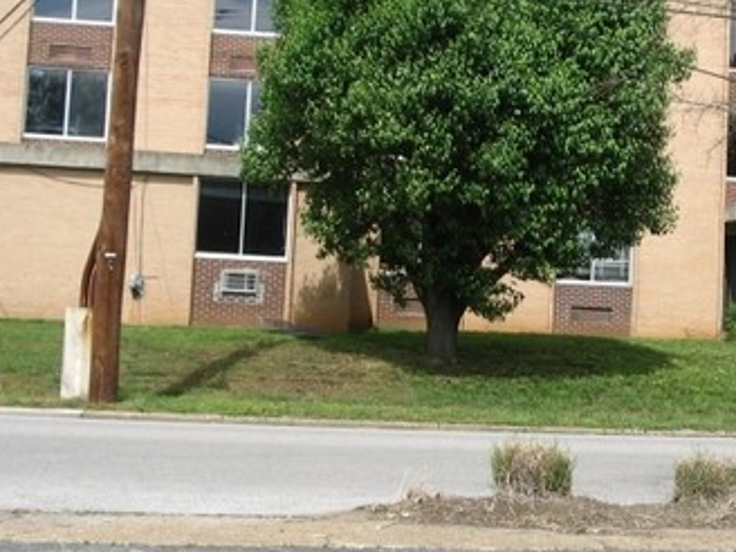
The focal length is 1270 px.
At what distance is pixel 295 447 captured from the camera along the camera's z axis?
1421 centimetres

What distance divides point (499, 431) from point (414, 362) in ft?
19.2

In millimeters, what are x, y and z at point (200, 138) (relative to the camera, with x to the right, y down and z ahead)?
(-3873, -3212, 29737)

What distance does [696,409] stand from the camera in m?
20.3

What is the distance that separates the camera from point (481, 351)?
24223 millimetres

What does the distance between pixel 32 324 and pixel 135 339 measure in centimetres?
379

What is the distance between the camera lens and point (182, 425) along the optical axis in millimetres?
16159

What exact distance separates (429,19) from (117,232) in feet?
19.4

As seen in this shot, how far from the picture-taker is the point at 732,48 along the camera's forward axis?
1231 inches

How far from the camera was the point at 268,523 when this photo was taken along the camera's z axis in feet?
29.4

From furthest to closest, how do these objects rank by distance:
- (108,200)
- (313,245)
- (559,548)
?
(313,245), (108,200), (559,548)

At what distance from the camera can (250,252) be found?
29.1 m

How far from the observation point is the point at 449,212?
67.7 feet

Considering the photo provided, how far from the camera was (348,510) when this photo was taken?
9.83 m

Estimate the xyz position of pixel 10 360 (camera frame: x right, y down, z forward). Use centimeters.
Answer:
(-568, 132, 2087)

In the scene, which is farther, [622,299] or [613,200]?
[622,299]

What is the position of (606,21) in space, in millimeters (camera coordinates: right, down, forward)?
(3948, -4207, 20658)

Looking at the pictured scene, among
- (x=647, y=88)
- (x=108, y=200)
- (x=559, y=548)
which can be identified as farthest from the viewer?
(x=647, y=88)

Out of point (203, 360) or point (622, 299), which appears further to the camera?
point (622, 299)

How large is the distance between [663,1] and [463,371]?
718 cm

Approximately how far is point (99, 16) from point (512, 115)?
46.1 ft

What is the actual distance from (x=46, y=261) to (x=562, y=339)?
37.2 ft
